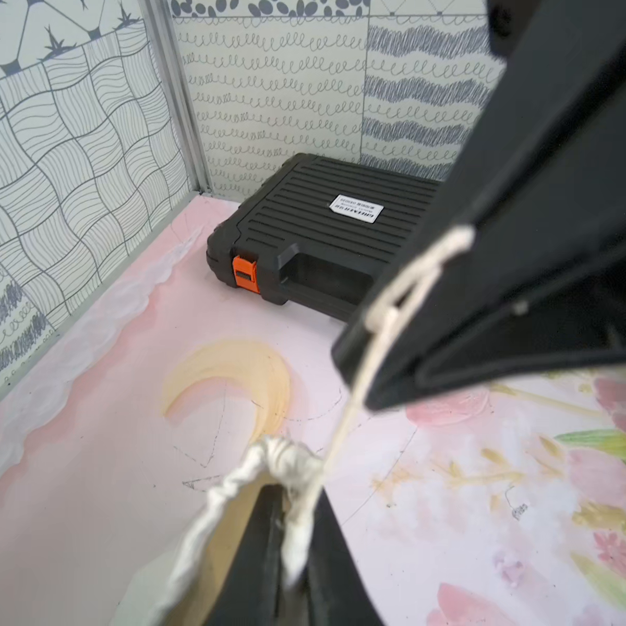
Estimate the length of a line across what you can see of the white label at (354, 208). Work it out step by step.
Actual size ≈ 7.0 cm
Edges: (331, 202), (378, 214)
Size in pixels = √((378 − 331)² + (214 − 202)²) = 49 px
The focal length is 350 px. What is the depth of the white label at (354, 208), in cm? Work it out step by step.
Distance = focal length × actual size ÷ size in pixels = 350 × 7.0 ÷ 49 = 50.0 cm
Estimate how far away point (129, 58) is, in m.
0.55
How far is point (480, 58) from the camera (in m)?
0.46
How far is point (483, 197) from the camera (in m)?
0.06
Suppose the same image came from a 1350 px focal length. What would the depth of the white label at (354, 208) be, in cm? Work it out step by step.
Distance = focal length × actual size ÷ size in pixels = 1350 × 7.0 ÷ 49 = 192.9 cm
